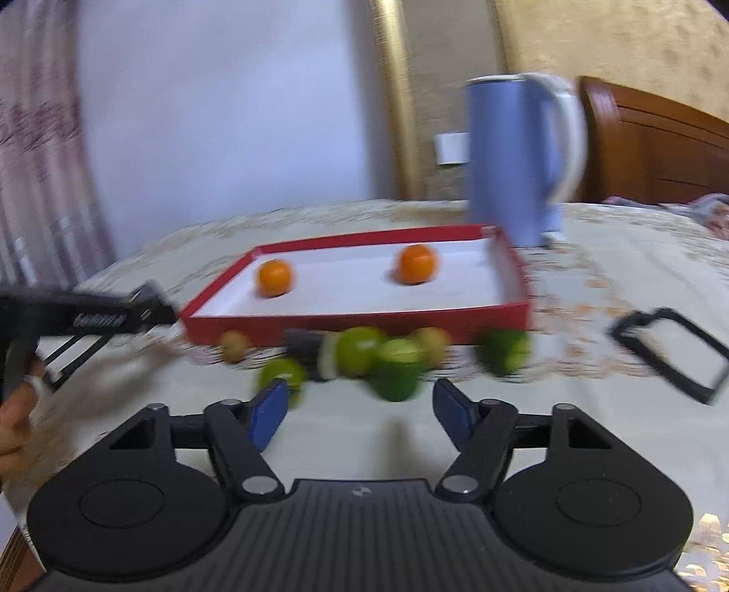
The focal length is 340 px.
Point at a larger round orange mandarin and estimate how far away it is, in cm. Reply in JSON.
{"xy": [274, 274], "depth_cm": 36.1}
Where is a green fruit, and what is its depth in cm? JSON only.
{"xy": [358, 344], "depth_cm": 22.9}
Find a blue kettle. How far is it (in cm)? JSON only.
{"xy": [527, 138], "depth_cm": 35.3}
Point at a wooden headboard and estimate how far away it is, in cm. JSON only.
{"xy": [631, 161], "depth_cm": 74.8}
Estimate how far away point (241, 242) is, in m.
0.621
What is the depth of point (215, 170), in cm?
104.5
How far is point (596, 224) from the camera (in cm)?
46.4
